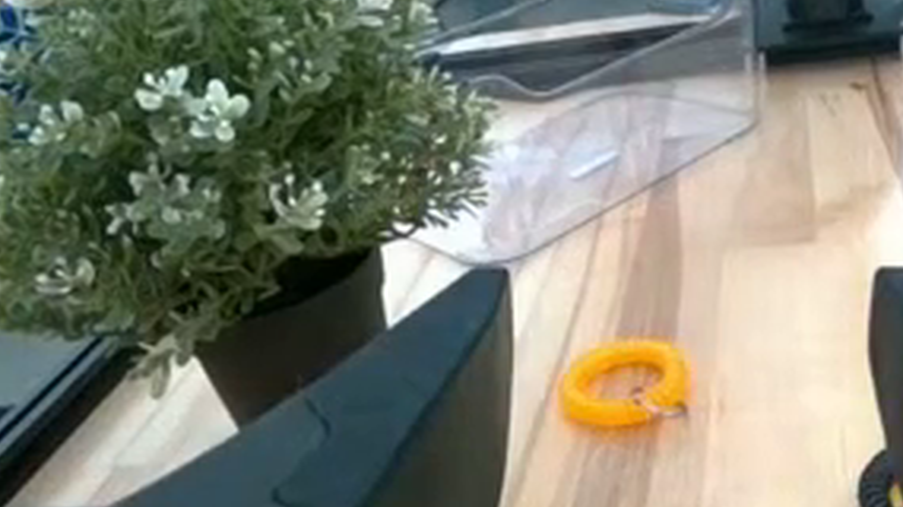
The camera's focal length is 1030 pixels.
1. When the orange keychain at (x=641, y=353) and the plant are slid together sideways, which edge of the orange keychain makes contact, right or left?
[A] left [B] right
A
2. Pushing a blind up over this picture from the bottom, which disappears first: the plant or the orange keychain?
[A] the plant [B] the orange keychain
B
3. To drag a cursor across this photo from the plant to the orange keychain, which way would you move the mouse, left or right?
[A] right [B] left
A
